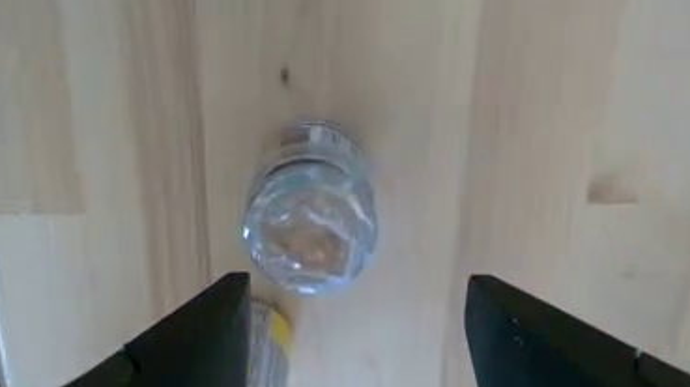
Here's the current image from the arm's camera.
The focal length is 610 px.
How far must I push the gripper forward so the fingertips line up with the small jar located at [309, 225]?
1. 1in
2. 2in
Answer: 2.
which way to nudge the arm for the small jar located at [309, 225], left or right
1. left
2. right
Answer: 1.
